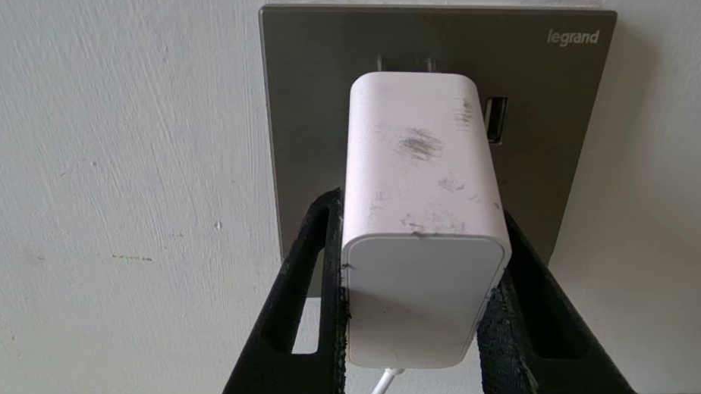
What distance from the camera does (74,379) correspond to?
0.19 m

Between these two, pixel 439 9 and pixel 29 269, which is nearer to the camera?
pixel 439 9

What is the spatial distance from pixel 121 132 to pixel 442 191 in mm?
98

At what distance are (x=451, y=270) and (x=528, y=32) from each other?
6.7 cm

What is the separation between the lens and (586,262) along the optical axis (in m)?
0.17

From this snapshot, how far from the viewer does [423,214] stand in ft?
0.30

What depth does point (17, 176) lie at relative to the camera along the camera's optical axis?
0.493 ft

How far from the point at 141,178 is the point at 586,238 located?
0.466ft

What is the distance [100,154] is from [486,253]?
11.6cm

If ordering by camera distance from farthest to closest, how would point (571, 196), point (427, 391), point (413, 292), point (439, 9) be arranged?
point (427, 391), point (571, 196), point (439, 9), point (413, 292)

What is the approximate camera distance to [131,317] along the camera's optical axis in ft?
0.58

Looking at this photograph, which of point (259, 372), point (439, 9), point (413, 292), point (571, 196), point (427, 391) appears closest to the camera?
point (259, 372)

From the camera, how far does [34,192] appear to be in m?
0.15

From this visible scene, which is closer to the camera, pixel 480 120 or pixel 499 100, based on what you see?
pixel 480 120

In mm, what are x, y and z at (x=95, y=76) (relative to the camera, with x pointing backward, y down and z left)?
(-136, -32, 68)

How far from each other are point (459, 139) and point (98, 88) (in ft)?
0.32

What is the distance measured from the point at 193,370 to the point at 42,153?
0.10 metres

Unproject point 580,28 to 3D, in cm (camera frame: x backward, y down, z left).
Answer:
(-12.3, -4.2, -5.7)

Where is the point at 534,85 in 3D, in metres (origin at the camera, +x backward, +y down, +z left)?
(-0.130, -0.029, -0.048)

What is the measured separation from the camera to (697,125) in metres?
0.14

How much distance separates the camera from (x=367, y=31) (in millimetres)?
123

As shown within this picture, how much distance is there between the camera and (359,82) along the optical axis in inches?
4.71

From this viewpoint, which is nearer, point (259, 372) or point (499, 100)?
point (259, 372)
